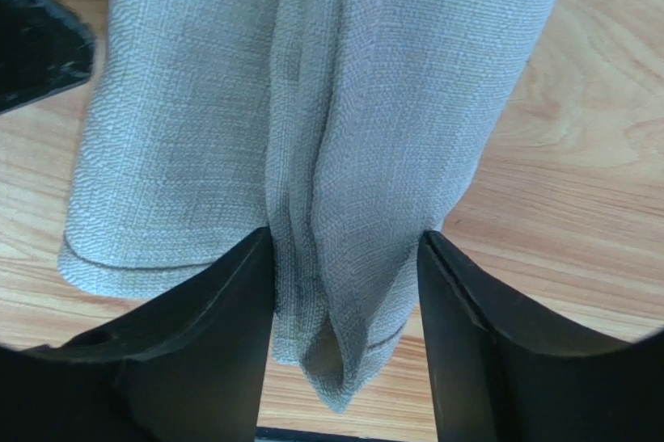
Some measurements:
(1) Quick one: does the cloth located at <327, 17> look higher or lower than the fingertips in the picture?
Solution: higher
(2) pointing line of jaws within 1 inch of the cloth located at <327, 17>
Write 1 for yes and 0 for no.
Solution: 0
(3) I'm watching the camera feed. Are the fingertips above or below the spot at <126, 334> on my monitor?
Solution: above
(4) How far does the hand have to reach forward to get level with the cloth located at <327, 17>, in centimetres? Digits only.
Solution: 1.6
